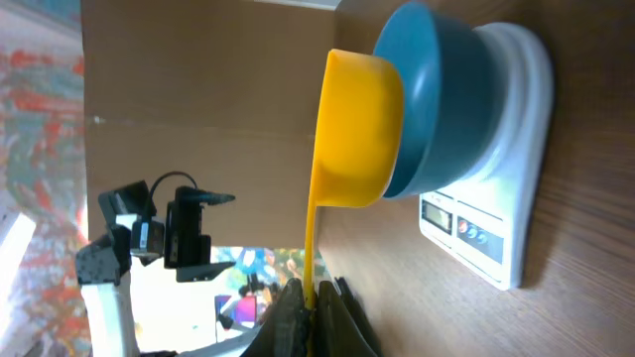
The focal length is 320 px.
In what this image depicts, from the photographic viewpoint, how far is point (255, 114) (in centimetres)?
104.6

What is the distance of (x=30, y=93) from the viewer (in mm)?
1883

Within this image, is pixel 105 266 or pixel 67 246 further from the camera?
pixel 67 246

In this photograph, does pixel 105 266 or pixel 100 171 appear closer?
pixel 105 266

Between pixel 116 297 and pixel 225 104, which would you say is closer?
pixel 116 297

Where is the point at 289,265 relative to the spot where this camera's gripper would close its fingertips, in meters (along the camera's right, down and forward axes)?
(-0.216, 0.709, 2.647)

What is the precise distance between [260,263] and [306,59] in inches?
79.84

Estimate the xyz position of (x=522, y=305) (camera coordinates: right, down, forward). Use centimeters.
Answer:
(17.0, 10.5, 26.1)

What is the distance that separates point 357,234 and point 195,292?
2.311 metres

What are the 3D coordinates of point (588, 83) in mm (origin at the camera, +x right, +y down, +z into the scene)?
(186, -64, 216)

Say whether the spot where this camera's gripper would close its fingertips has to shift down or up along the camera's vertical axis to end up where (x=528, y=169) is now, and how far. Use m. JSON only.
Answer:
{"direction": "up", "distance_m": 0.042}

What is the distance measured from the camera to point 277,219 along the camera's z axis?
112.3 centimetres

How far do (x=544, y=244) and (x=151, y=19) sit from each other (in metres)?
1.083

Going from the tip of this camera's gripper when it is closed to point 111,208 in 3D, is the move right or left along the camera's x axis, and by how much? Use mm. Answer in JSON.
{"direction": "left", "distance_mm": 315}

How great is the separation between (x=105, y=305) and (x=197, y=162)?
0.585 meters

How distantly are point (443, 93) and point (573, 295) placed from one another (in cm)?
16.6

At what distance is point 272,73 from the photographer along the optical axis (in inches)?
40.86

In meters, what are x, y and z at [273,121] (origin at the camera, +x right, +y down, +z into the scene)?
(-0.136, -0.186, 1.062)

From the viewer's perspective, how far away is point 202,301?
2.620 meters

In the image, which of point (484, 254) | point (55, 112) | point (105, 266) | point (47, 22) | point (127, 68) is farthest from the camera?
point (55, 112)

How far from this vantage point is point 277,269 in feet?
8.964

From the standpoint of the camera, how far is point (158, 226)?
44.9cm

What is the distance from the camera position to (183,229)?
0.472 m

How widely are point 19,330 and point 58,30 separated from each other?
6.465 ft

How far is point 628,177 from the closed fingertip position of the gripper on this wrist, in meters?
0.214

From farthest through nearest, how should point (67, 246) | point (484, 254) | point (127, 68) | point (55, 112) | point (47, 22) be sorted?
point (67, 246), point (55, 112), point (47, 22), point (127, 68), point (484, 254)

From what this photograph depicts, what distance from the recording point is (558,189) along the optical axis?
23.4cm
